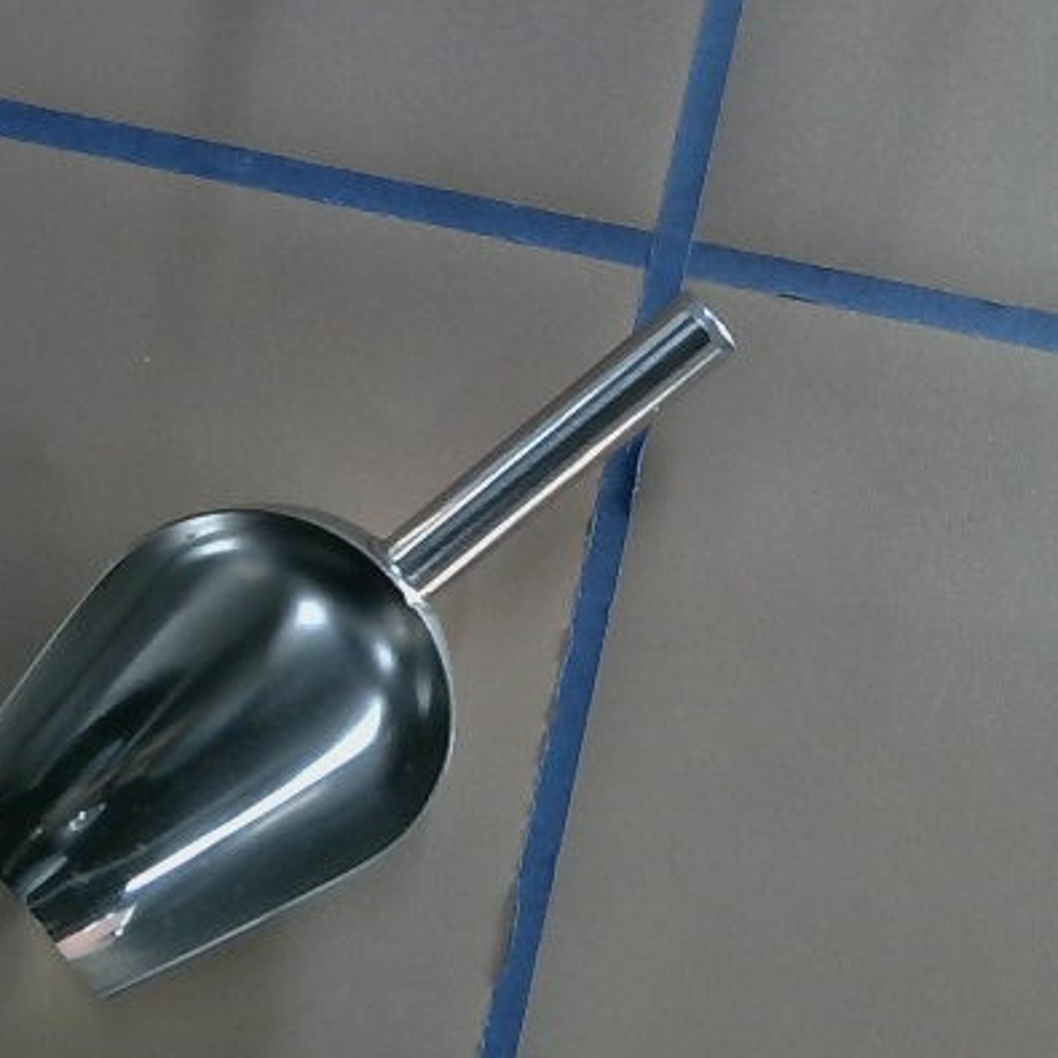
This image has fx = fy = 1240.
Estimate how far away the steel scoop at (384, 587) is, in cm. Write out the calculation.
True size ≈ 23.6 cm
Edges: (24, 902), (704, 309)
Apparent size = √((704 - 24)² + (902 - 309)²) = 902 px
Depth = focal length × true size / apparent size = 1240 × 23.6 / 902 = 32.4 cm
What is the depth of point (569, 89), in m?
0.335
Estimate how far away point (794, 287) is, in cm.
33.6
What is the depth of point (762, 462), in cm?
33.8
